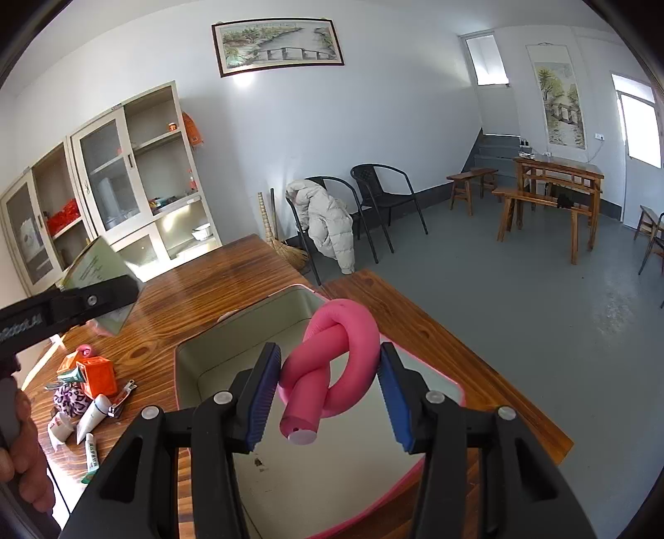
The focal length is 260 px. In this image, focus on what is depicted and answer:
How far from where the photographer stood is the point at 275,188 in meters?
2.00

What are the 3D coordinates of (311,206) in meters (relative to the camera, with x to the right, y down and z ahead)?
(-0.105, -0.554, 1.796)

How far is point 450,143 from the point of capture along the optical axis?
2.76m

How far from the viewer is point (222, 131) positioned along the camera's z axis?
5.306 ft

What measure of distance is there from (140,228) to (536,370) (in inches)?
90.23

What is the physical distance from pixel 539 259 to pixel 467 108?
2.78 metres

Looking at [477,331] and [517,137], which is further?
[517,137]

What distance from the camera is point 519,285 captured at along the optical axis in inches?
51.24

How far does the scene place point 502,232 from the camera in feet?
5.92

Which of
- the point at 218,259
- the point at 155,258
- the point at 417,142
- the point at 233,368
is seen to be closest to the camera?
the point at 233,368

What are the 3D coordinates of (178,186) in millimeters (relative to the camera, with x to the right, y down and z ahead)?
(-1089, -713, 1568)

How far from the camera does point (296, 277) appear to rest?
1.506 feet

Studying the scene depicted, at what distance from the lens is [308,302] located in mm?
314

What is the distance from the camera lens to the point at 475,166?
10.258 ft

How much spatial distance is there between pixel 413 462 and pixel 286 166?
2.17 metres

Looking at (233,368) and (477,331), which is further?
(477,331)

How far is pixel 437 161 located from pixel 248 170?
229.9 centimetres

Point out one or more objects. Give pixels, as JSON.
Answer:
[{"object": "knotted pink foam curler", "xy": [328, 368]}]
